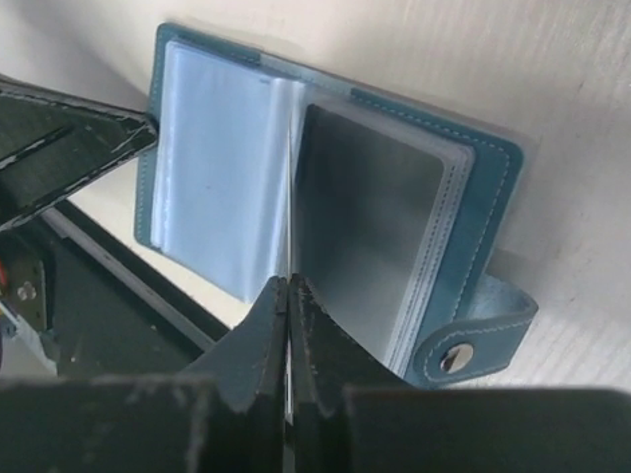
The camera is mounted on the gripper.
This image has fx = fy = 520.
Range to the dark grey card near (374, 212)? 6.6 inches
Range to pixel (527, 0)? 5.2 inches
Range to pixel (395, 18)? 6.1 inches
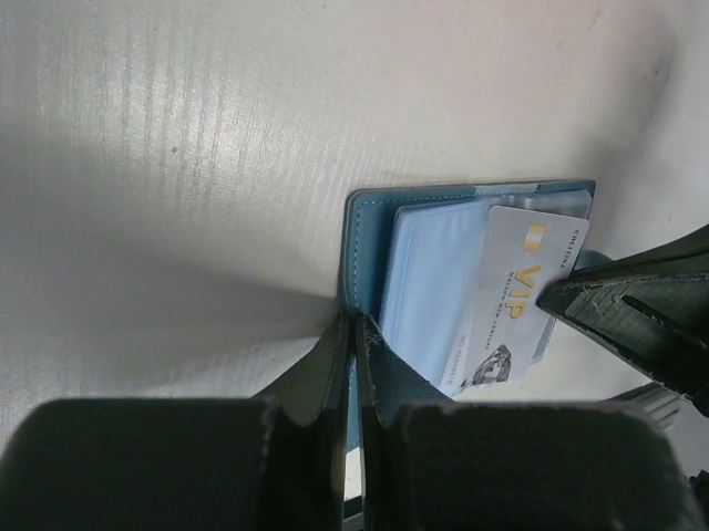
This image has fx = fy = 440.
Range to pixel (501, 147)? 6.7 inches
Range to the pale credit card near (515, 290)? 7.7 inches
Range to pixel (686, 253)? 7.5 inches
